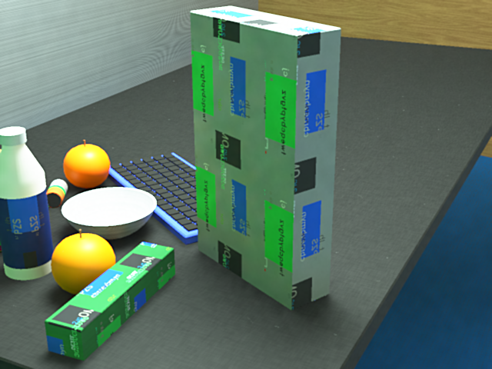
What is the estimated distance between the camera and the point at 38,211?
0.856 m

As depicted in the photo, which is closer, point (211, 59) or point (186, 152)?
point (211, 59)

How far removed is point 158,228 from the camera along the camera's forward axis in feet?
3.305

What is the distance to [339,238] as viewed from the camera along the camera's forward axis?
976 millimetres

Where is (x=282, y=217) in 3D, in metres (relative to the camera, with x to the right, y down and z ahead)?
(0.040, 0.036, 0.783)

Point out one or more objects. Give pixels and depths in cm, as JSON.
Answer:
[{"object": "battery", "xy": [56, 193], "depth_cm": 106.4}, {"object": "box", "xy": [266, 147], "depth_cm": 77.6}]

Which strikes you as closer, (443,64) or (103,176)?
(103,176)

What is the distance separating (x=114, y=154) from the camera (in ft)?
4.227

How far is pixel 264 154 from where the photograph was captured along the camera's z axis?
30.77 inches

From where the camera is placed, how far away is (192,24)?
831mm

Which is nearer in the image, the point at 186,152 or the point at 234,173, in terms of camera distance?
the point at 234,173

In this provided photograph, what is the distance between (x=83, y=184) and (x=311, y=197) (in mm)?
473

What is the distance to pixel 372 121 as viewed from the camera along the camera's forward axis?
146.1 cm

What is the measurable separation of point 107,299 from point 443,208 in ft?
1.833

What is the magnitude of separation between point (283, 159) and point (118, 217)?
1.181ft

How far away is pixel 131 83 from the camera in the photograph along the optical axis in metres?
1.816

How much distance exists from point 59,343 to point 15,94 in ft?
2.806

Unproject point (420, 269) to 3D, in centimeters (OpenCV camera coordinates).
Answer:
(53.7, 26.1, 222.0)
